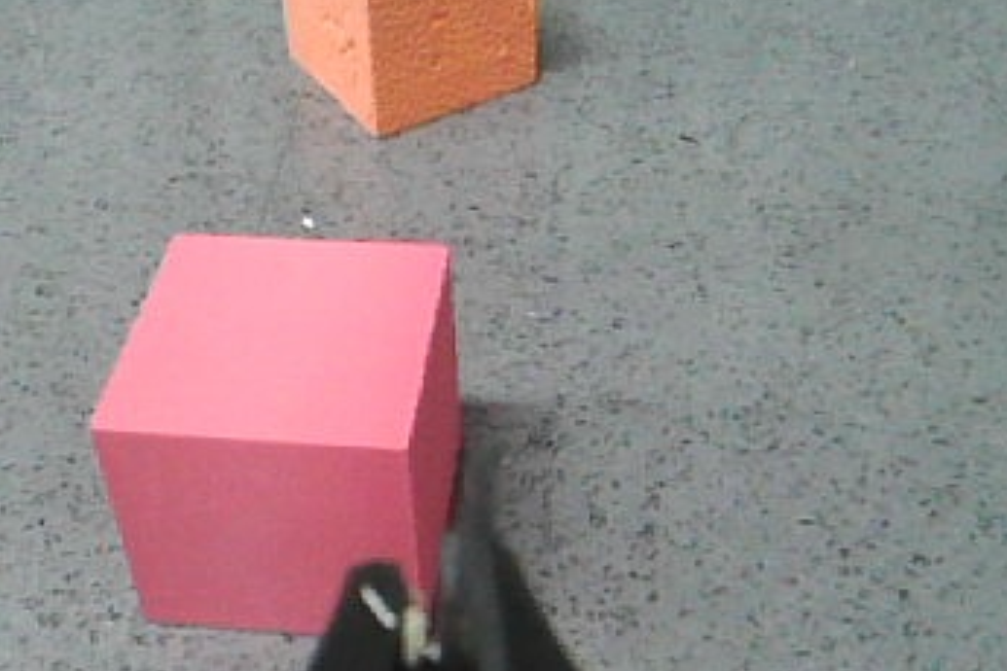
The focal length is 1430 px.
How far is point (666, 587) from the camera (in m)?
0.308
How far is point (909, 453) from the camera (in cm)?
33.3
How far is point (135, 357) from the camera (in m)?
0.286
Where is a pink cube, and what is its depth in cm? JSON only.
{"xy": [278, 424], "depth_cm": 27.0}
